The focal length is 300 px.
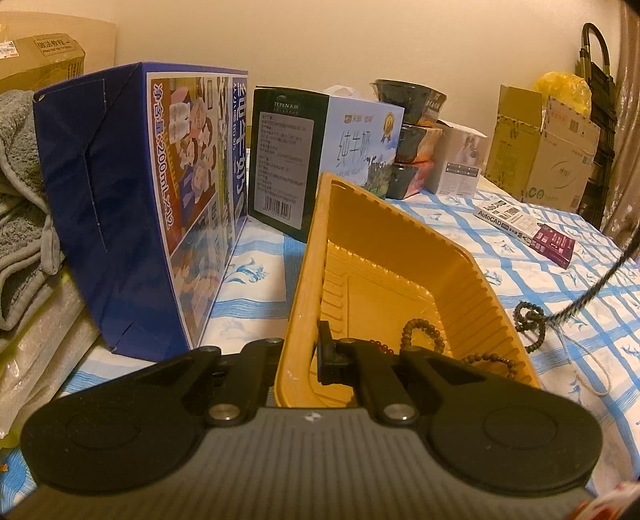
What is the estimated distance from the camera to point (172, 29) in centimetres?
86.1

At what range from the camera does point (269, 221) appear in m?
0.44

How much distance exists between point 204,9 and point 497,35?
132.7cm

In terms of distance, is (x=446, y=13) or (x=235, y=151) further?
(x=446, y=13)

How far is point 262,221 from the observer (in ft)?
1.46

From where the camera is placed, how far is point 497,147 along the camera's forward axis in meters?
0.95

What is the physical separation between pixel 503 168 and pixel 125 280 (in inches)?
46.83

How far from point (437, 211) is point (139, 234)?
57.6 centimetres

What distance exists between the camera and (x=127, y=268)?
168mm

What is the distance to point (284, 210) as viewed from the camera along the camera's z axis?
41.2 centimetres

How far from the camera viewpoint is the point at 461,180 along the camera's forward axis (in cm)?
68.8

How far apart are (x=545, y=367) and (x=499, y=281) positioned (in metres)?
0.17

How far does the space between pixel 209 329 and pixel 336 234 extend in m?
0.17

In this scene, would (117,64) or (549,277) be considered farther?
(117,64)

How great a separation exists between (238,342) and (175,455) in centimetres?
22.2

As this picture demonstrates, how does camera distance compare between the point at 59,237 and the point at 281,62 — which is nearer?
the point at 59,237

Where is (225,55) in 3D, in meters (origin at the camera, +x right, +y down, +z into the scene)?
(-0.347, -0.792, 0.964)

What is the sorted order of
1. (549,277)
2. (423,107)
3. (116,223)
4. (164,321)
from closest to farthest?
(116,223)
(164,321)
(549,277)
(423,107)

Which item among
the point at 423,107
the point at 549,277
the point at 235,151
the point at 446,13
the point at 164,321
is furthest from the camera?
the point at 446,13

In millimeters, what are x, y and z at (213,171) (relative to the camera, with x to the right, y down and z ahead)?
(-88, -74, 252)

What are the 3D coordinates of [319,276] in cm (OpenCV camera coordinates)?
(0.4, 1.3, 16.1)

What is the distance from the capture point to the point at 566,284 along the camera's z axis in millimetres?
398

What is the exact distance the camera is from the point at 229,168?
12.20 inches
